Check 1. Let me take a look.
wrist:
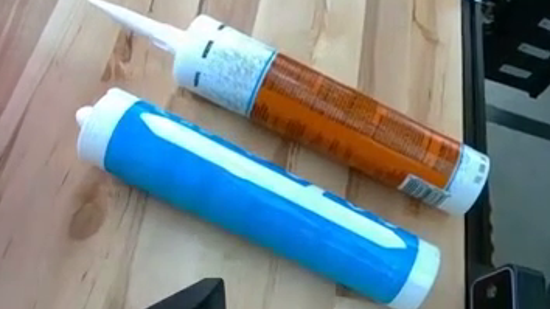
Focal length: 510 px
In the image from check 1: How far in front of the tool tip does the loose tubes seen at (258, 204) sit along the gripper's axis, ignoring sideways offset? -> 180 mm forward.
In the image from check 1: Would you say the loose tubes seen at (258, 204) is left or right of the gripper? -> The loose tubes seen at (258, 204)? left.
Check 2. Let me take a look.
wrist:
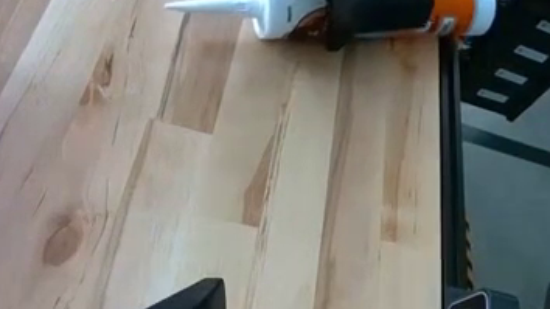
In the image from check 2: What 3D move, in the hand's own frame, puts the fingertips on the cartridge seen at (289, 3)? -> Roughly 58 mm left, 80 mm up and 315 mm forward.
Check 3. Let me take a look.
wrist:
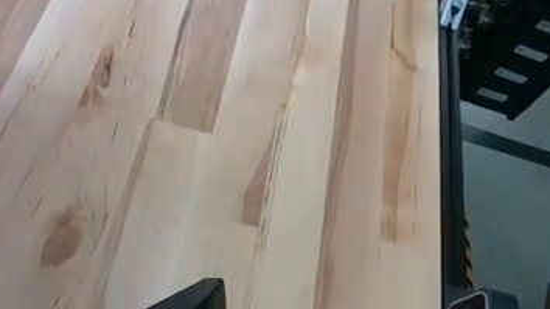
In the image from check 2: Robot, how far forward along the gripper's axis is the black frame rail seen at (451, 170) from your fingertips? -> Roughly 324 mm ahead of the tips.
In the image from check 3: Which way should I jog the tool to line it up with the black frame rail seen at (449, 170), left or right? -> Looks like right.
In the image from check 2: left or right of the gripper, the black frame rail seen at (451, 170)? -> Pretty sure it's right.
